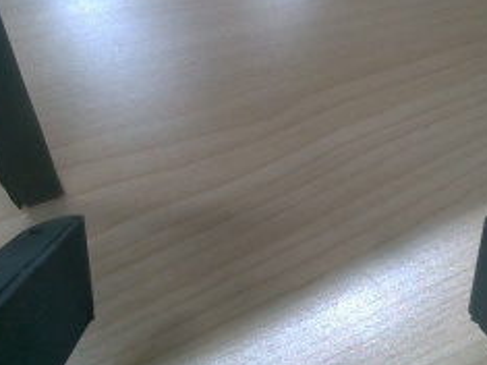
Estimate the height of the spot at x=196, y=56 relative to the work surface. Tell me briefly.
Its height is 0.0 centimetres.
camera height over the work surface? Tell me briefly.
The camera is at 11.5 centimetres.
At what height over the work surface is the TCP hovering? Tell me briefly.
The tips are 2.3 centimetres up.
